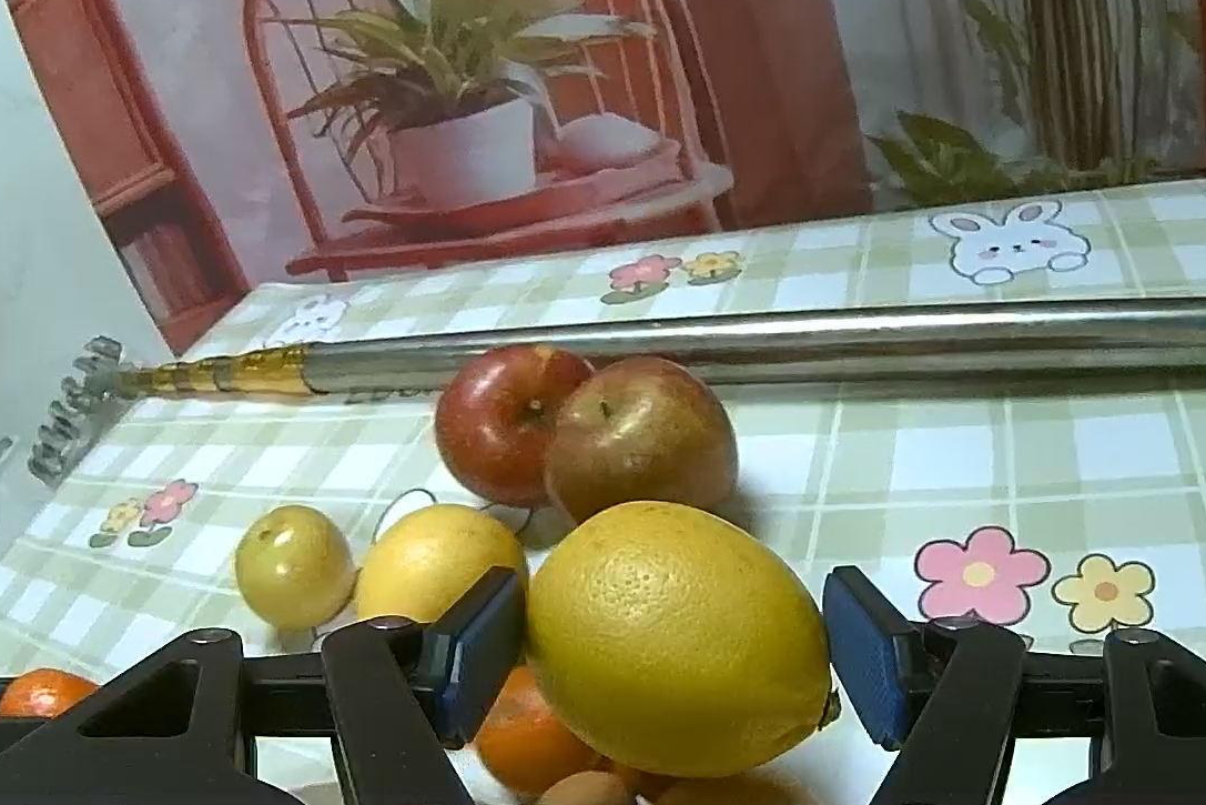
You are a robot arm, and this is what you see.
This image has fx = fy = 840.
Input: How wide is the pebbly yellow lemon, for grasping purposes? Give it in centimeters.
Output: Approx. 5.2 centimetres.
